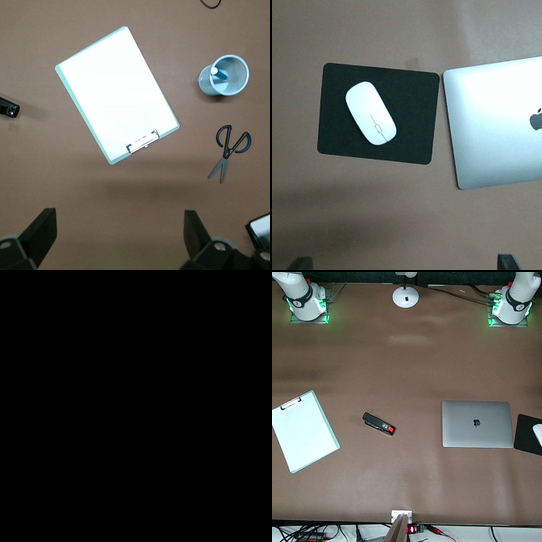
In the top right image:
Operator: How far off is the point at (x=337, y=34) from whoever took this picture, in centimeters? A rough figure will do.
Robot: The point at (x=337, y=34) sits about 56 cm away.
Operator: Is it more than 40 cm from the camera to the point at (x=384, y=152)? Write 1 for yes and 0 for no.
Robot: 1
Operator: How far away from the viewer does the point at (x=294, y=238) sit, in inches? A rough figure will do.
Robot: That's 23 in.
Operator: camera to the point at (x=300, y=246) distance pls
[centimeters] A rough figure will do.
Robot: The depth is 59 cm.
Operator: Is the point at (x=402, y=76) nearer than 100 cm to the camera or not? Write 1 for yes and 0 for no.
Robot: 1
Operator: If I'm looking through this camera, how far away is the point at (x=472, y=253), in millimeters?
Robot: Depth: 557 mm.
